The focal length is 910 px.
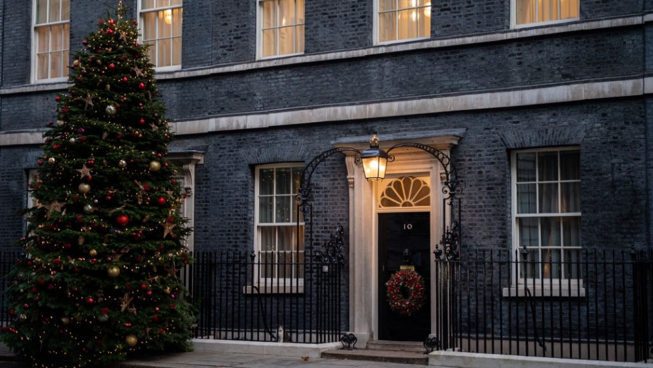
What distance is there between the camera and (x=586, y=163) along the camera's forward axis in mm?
12711

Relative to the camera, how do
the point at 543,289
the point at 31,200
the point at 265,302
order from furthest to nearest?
the point at 31,200
the point at 265,302
the point at 543,289

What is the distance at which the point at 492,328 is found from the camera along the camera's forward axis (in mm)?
12297

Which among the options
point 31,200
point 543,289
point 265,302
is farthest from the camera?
point 31,200

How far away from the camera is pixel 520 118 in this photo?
523 inches

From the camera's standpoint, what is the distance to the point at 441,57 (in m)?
14.0

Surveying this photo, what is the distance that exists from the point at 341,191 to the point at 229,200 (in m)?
2.16

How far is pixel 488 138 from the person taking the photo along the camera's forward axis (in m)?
13.5

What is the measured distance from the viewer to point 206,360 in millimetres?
13117

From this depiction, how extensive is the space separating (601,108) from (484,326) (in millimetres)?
3469

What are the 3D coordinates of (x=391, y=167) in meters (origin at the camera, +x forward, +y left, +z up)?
(14.34, -1.01, 0.26)

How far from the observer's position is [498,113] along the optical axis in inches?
530

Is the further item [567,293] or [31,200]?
[31,200]

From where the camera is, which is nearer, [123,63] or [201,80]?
[123,63]

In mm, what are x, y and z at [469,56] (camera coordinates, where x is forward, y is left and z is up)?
(13781, -2153, 1916)

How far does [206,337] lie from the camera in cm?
1498

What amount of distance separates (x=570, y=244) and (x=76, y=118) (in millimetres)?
7295

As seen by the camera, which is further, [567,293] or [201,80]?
[201,80]

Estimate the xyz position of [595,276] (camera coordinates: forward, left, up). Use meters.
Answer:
(11.95, -3.51, -1.21)

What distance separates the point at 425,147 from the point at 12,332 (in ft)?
21.5

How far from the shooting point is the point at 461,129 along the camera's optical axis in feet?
44.9

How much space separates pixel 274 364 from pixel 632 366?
468 centimetres

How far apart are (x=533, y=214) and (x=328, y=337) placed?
3.66m
